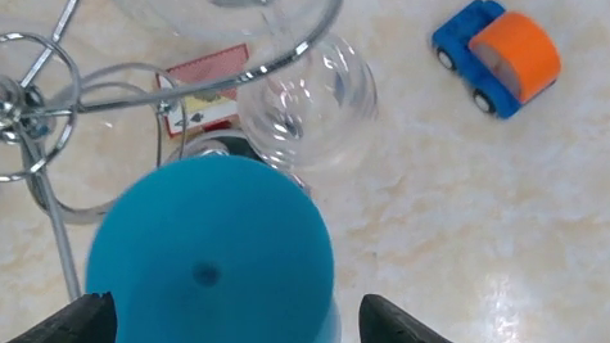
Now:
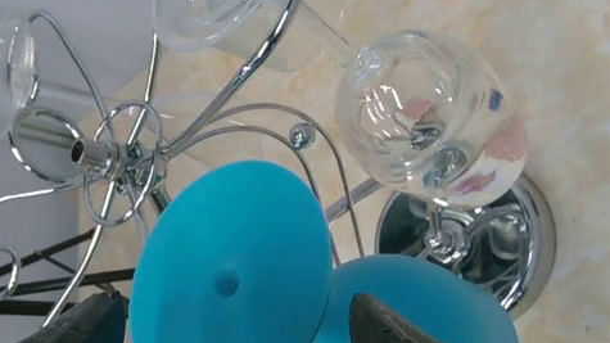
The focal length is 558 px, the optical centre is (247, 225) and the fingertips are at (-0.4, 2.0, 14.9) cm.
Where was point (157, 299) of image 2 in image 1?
[125, 286]
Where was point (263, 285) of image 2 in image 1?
[251, 278]
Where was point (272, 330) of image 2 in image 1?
[263, 323]
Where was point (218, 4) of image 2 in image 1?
out of view
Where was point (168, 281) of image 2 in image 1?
[137, 268]
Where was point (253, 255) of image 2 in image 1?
[240, 248]
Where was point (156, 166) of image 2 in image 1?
[72, 124]
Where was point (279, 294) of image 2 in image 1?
[270, 288]
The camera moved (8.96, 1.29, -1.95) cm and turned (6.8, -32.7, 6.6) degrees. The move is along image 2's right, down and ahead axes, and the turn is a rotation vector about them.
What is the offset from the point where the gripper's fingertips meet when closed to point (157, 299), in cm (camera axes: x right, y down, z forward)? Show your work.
Same point in image 1: (125, 286)
Lens distortion: small
Corrected for the turn = (125, 286) rotated by (-6.8, 32.7, -6.6) degrees = (468, 355)
Shift in x = 468 - 157 = 311 px
Pixels from centre = 468 - 247 = 221 px
Depth = (focal length × move right - pixels from centre × move ahead) / shift = (558 × 8.96 - 221 × (-1.95)) / 311 = (4999.68 - (-430.95)) / 311 = 5430.63 / 311 = 17.5 cm
Right of the camera = (x - centre x) × depth / focal length = (157 - 247) × 17.5 / 558 = -2.8 cm
Down from the camera = (y - centre y) × depth / focal length = (299 - 225) × 17.5 / 558 = 2.3 cm
Offset = (right, down, depth) - fingertips = (-2.8, 2.3, 17.5) - (-0.4, 2.0, 14.9) = (-2.4, 0.3, 2.6) cm
Between the fingers? no
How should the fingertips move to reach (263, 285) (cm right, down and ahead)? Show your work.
Same point in image 1: (251, 278)
Lens distortion: small
Corrected for the turn = (251, 278) rotated by (-6.8, 32.7, -6.6) degrees = (628, 343)
Shift in x = 628 - 263 = 365 px
Pixels from centre = 628 - 247 = 381 px
Depth = (focal length × move right - pixels from centre × move ahead) / shift = (558 × 8.96 - 381 × (-1.95)) / 365 = (4999.68 - (-742.95)) / 365 = 5742.63 / 365 = 15.7 cm
Right of the camera = (x - centre x) × depth / focal length = (263 - 247) × 15.7 / 558 = 0.5 cm
Down from the camera = (y - centre y) × depth / focal length = (285 - 225) × 15.7 / 558 = 1.7 cm
Offset = (right, down, depth) - fingertips = (0.5, 1.7, 15.7) - (-0.4, 2.0, 14.9) = (0.9, -0.3, 0.8) cm
Between the fingers? maybe
